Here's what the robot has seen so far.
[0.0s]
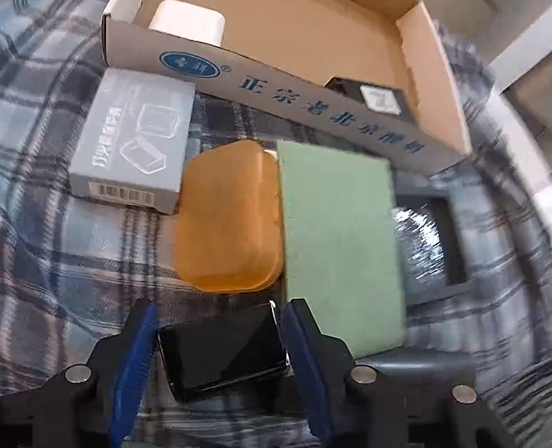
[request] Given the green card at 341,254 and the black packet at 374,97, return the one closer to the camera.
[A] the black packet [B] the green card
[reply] [B]
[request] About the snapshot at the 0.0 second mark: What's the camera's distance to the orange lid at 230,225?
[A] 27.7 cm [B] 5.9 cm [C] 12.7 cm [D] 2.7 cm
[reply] [C]
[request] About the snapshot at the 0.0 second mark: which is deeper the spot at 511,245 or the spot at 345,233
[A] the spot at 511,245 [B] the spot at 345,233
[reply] [A]
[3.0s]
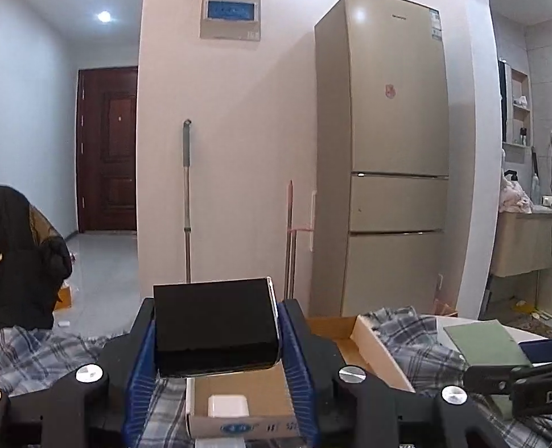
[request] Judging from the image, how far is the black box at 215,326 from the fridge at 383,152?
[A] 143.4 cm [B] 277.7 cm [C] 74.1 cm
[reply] [A]
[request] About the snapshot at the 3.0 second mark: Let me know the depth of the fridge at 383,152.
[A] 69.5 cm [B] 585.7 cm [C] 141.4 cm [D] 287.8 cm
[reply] [C]
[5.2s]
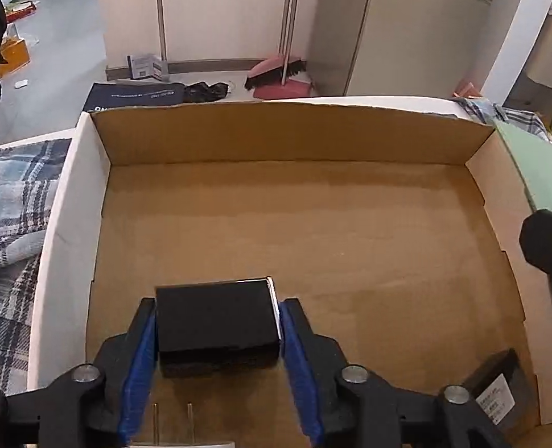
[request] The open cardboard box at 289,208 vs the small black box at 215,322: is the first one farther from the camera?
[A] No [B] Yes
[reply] [B]
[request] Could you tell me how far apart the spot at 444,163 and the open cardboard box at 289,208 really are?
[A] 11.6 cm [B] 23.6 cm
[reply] [A]
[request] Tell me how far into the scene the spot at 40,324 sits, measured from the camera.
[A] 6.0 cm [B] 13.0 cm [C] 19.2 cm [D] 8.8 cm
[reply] [D]
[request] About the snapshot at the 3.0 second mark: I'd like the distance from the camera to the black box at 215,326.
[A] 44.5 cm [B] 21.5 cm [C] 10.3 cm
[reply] [C]
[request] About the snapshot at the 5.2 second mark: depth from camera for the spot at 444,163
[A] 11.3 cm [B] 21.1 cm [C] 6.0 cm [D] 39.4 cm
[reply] [B]
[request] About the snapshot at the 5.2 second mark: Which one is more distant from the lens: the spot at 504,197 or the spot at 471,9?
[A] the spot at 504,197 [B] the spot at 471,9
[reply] [B]
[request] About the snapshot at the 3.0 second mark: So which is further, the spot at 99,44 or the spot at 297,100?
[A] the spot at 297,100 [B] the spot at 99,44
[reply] [B]
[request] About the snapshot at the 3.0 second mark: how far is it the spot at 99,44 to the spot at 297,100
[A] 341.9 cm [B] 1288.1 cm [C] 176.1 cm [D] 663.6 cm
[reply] [A]
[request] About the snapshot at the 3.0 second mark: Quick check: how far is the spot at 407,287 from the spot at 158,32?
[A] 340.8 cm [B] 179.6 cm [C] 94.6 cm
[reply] [B]
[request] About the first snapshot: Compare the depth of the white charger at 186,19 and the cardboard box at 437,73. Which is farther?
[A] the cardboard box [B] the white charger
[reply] [A]
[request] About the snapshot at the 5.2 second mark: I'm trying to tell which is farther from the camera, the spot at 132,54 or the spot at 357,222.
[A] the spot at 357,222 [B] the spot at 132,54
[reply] [B]
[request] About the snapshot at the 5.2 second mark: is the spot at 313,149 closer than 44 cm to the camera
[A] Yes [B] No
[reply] [A]
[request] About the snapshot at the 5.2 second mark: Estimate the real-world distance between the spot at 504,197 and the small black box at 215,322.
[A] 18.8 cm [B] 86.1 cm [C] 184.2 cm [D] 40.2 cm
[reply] [A]
